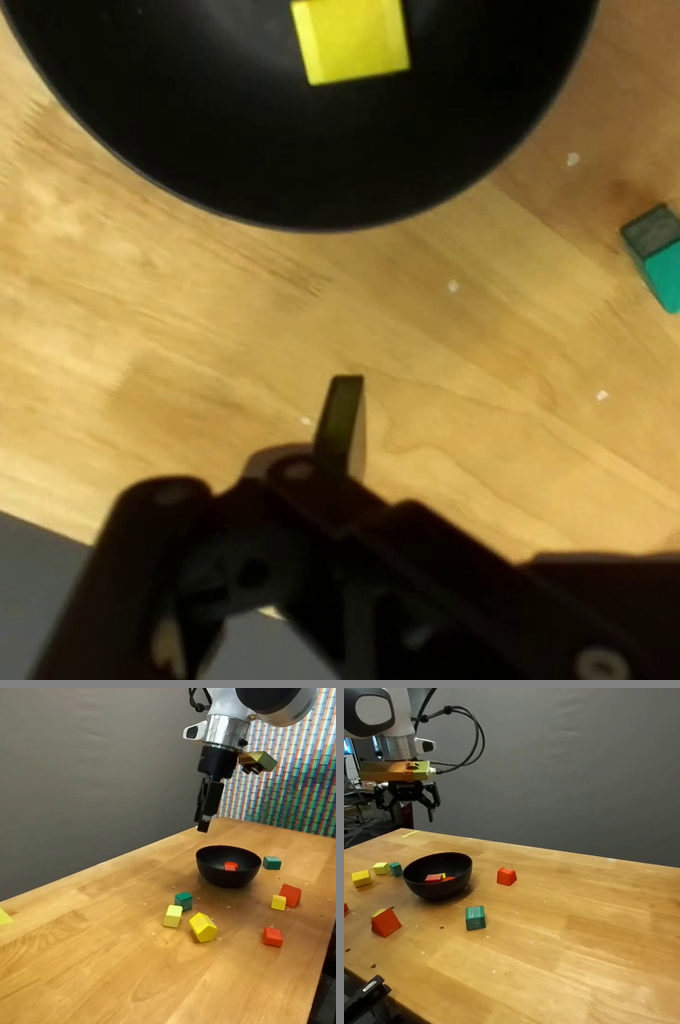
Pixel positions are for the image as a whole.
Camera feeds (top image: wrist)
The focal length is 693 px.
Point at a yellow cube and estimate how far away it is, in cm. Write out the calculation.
Position in the image: (350, 38)
Edge pixels: (299, 44), (405, 28)
Apparent span = √((405 - 299)² + (44 - 28)²) = 107 px
Actual span ≈ 3.6 cm
Distance = focal length · actual span / apparent span = 693 · 3.6 / 107 = 23.3 cm
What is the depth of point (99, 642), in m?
0.078
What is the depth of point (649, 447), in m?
0.389
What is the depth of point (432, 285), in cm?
32.2
